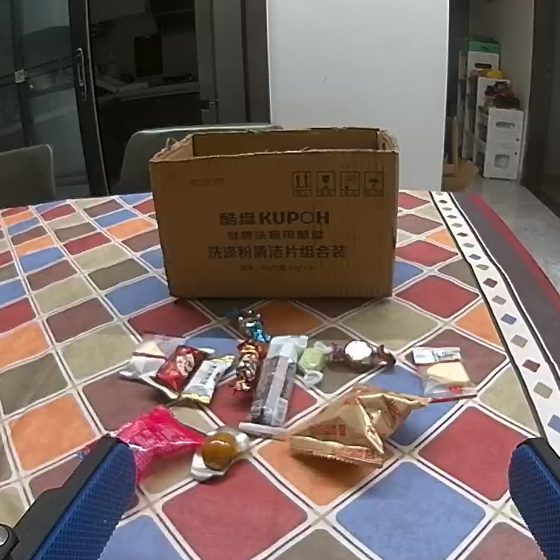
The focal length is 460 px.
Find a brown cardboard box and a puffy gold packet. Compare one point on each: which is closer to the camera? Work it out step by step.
Brown cardboard box: at (293, 213), depth ≈ 40.8 cm
Puffy gold packet: at (351, 427), depth ≈ 27.1 cm
Compare the depths: 27.1 < 40.8
Closer to the camera: puffy gold packet
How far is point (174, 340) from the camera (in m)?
0.396
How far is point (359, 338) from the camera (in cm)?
40.5
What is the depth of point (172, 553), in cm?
22.4
